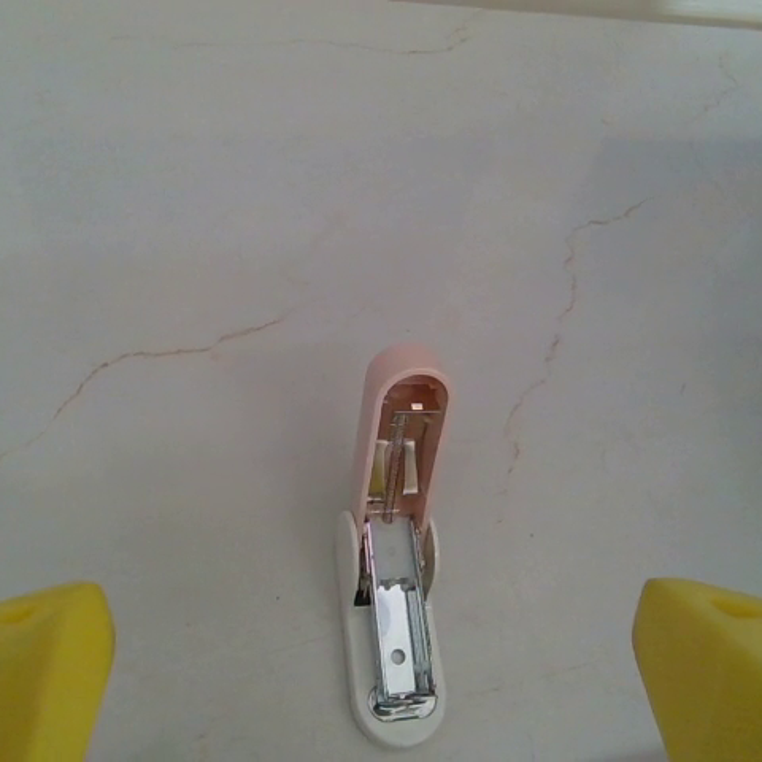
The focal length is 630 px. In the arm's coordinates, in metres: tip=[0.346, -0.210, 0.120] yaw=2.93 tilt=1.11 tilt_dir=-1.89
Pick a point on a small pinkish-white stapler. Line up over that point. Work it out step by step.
Small pinkish-white stapler: pixel (388, 548)
Going straight down, the gripper lands at: (293, 723)
Error right in the picture ≈ 0.023 m
Error up in the picture ≈ 0.045 m
Picture right, in the arm's axes = (cos(yaw), sin(yaw)) = (cos(2.93), sin(2.93)) = (-0.978, 0.210)
Picture up, in the arm's axes = (-sin(yaw), cos(yaw)) = (-0.210, -0.978)
Move = error right × picture right + error up × picture up = 0.023 × (-0.978, 0.210) + 0.045 × (-0.210, -0.978) = (-0.032, -0.039) m
Target = tip + move = (0.346, -0.210) + (-0.032, -0.039) = (0.314, -0.249) m
Distance to move = √((-0.032)² + (-0.039)²) = 0.050 m
Lined up before the move (within 0.02 m)? 0.050 ≥ 0.02, so no
